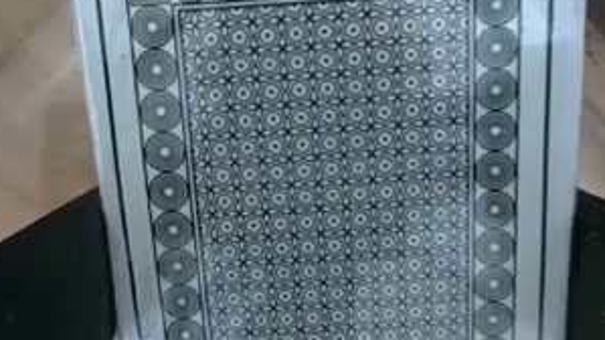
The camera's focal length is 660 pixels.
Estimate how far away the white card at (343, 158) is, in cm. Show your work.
Actual size ≈ 6.4 cm
Opposite edges: (97, 162), (575, 155)
Size in pixels = √((575 - 97)² + (162 - 155)²) = 478 px
Distance from the camera = focal length × actual size / size in pixels = 660 × 6.4 / 478 = 8.8 cm
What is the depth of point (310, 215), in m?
0.09
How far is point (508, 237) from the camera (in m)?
0.09
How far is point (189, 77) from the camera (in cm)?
8.7
